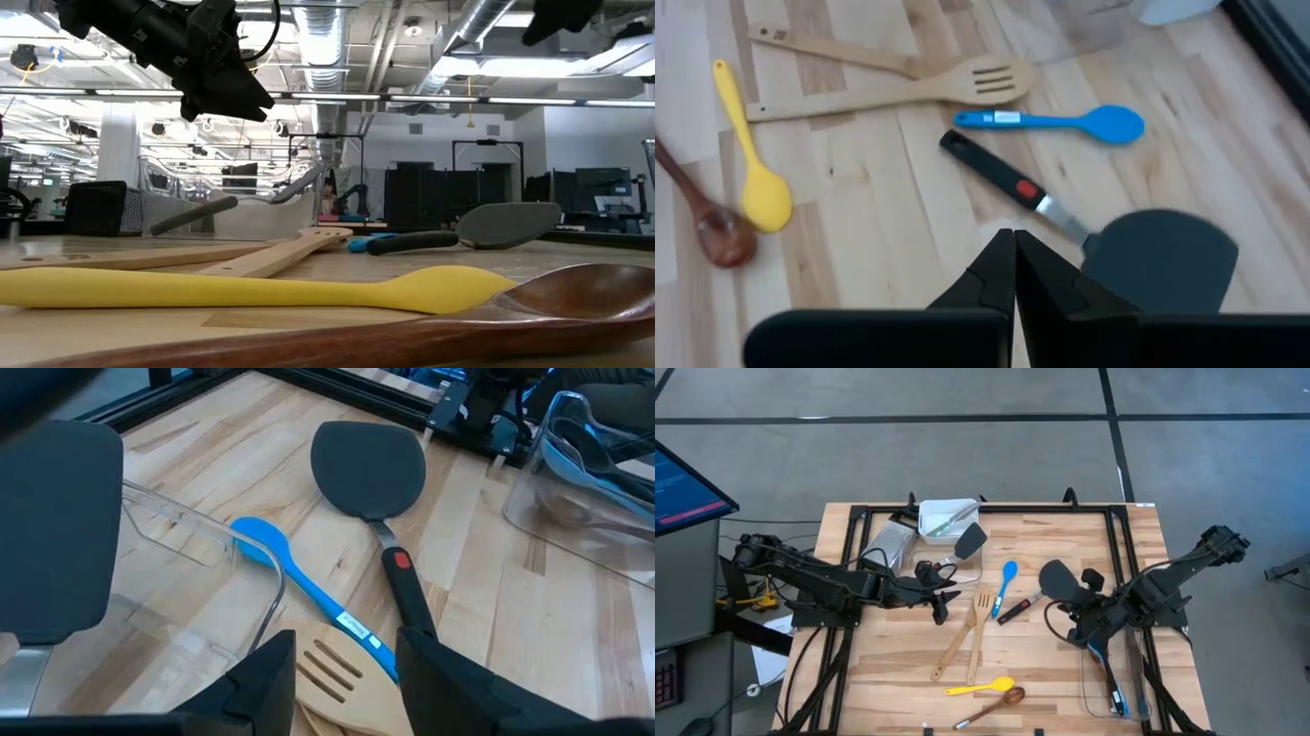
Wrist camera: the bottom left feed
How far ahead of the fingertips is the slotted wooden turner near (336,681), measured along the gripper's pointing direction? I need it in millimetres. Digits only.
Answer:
120
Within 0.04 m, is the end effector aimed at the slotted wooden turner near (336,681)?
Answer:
Nope
